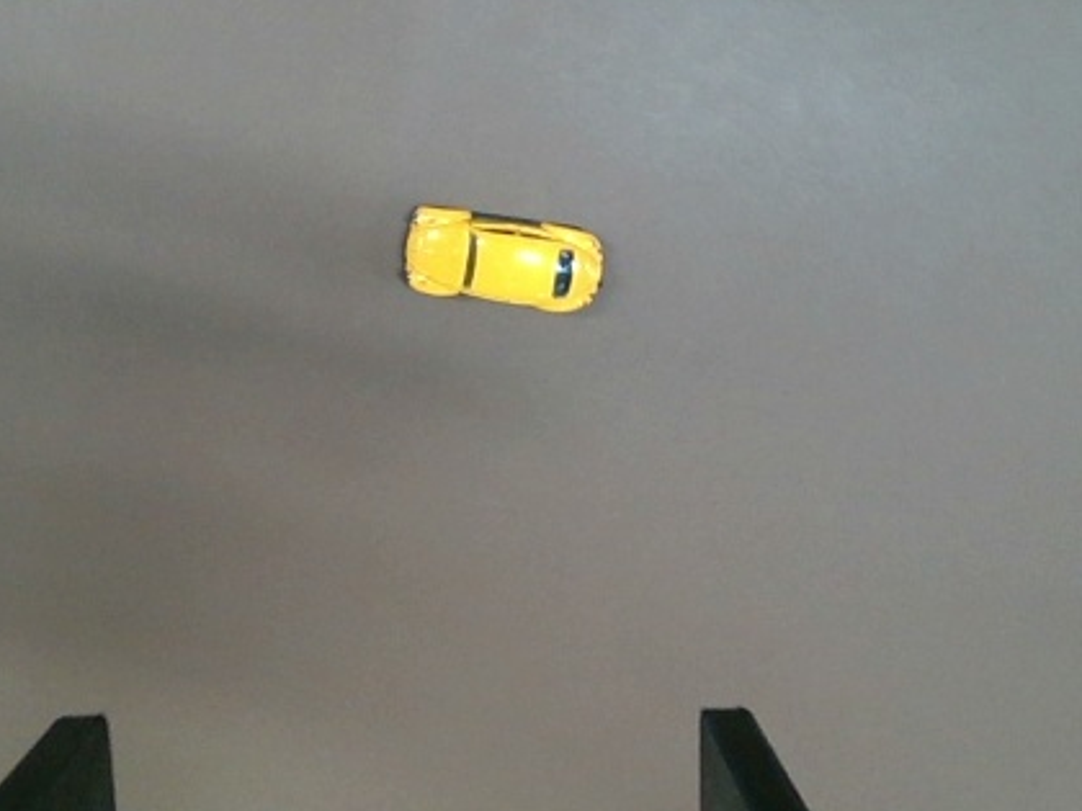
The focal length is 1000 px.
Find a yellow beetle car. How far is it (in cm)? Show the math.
Location: (547, 266)
Opposite edges: (405, 246), (602, 273)
Size in pixels = √((602 - 405)² + (273 - 246)²) = 199 px
True size ≈ 10.5 cm
Distance = focal length × true size / size in pixels = 1000 × 10.5 / 199 = 52.8 cm
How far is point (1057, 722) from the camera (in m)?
0.585
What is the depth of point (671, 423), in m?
0.567
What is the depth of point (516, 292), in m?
0.518
